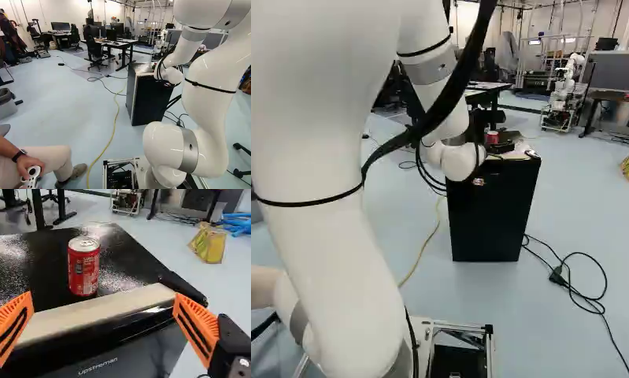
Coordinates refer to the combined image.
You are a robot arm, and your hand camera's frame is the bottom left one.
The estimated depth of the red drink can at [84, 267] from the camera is 11.9 inches.
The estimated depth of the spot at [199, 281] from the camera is 72.8 inches.
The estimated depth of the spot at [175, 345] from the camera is 17.7 inches.
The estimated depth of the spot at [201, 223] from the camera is 95.0 inches.
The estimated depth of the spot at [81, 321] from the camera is 12.2 inches.
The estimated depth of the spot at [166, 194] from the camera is 125.1 inches.
